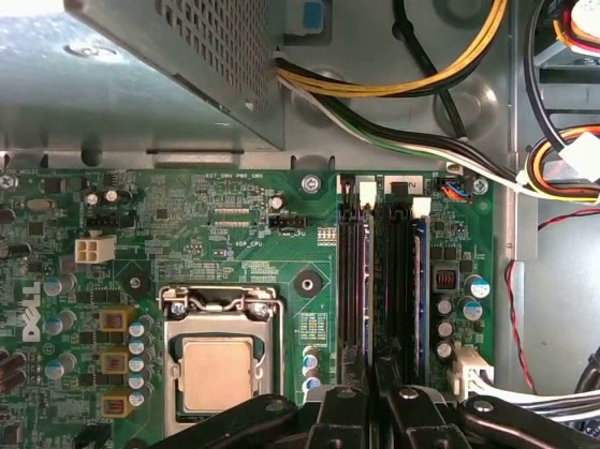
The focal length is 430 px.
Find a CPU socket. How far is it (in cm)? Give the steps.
Location: (222, 330)
Endpoints: (164, 361), (283, 355)
Apparent span = √((283 - 164)² + (361 - 355)²) = 119 px
True span ≈ 5.0 cm
Distance from the camera = focal length · true span / apparent span = 430 · 5.0 / 119 = 18.1 cm
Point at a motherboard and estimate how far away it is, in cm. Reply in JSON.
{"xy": [170, 296], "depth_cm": 18.0}
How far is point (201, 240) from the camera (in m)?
0.184
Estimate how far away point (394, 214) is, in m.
0.173
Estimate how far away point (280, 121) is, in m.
0.180
